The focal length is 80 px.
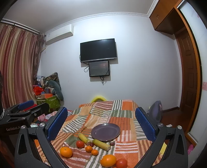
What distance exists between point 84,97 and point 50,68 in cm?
119.4

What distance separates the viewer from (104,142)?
1.222 feet

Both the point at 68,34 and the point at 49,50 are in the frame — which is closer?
the point at 68,34

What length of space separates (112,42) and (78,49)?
0.757 metres

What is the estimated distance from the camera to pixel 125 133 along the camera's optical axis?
1.399ft

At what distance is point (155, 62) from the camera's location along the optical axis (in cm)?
137.8

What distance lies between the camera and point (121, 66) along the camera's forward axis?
1509 mm

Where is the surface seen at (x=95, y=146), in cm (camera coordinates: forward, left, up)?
(34.2, 3.0, -33.3)

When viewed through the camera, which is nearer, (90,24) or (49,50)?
(90,24)

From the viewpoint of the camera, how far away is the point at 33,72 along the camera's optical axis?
1521 mm

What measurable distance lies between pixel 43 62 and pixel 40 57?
0.249m

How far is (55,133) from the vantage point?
7.4cm

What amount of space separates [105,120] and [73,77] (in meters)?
1.326

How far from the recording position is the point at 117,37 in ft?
4.733

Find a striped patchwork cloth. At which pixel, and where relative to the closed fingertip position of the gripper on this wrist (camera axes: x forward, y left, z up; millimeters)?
(100, 114), offset (610, 2, -236)

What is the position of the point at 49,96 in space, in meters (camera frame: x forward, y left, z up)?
(1.462, 1.118, -0.236)

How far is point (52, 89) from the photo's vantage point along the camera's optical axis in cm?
157.2

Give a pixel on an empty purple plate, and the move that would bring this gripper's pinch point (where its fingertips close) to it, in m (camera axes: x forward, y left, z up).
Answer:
(105, 131), offset (0.343, -0.028, -0.275)

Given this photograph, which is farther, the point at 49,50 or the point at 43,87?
the point at 49,50
